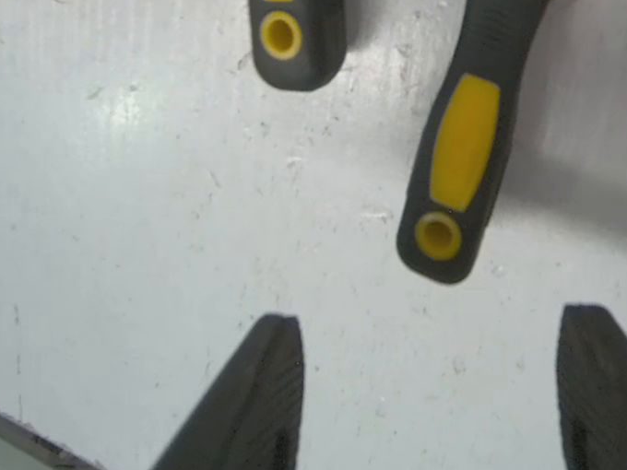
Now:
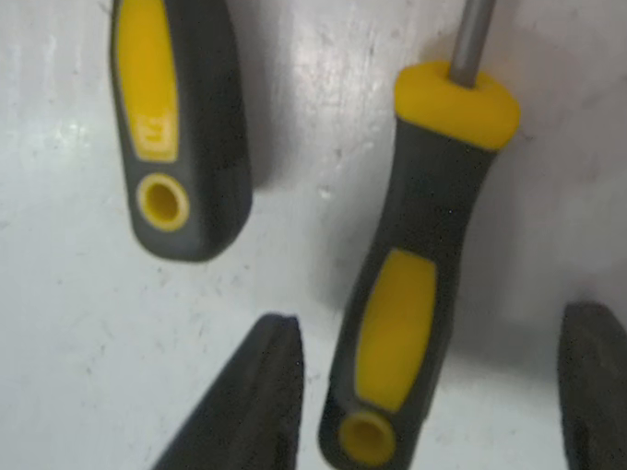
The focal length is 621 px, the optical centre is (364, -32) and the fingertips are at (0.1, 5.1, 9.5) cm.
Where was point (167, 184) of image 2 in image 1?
[285, 20]
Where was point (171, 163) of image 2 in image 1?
[290, 2]
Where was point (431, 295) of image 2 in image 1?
[494, 113]
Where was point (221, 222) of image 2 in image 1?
[325, 58]
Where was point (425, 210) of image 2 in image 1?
[492, 41]
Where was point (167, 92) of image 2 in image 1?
out of view
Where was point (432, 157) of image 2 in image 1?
out of view
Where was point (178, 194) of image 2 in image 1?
[294, 29]
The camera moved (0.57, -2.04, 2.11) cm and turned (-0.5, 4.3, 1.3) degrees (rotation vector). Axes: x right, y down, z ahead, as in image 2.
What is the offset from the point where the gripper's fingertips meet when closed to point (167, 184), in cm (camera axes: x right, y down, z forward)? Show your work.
Match in image 1: (285, 20)
Lens distortion: small
Without the rotation = (285, 20) rotated by (0.5, -4.3, -1.3) degrees = (238, 17)
Parallax in y = 17 - 184 = -167 px
Pixels from centre = 17 - (-32) = 49 px
Depth = (focal length * move down - pixels from centre * move ahead) / parallax = (621 * (-2.04) - 49 * 2.11) / (-167) = (-1266.84 - 103.39) / (-167) = -1370.23 / (-167) = 8.2 cm
Right of the camera ~ -2.6 cm
Down from the camera ~ 2.7 cm
Offset = (right, down, depth) - fingertips = (-2.6, 2.7, 8.2) - (0.1, 5.1, 9.5) = (-2.7, -2.4, -1.3) cm
Between the fingers? no
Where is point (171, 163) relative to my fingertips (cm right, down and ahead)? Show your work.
Match in image 1: (290, 2)
Lens distortion: small
Without the rotation = (290, 2) rotated by (0.5, -4.3, -1.3) degrees = (243, -1)
Parallax in y = -1 - 163 = -164 px
Pixels from centre = -1 - (-32) = 31 px
Depth = (focal length * move down - pixels from centre * move ahead) / parallax = (621 * (-2.04) - 31 * 2.11) / (-164) = (-1266.84 - 65.41) / (-164) = -1332.25 / (-164) = 8.1 cm
Right of the camera ~ -2.6 cm
Down from the camera ~ 2.4 cm
Offset = (right, down, depth) - fingertips = (-2.6, 2.4, 8.1) - (0.1, 5.1, 9.5) = (-2.7, -2.7, -1.4) cm
Between the fingers? no
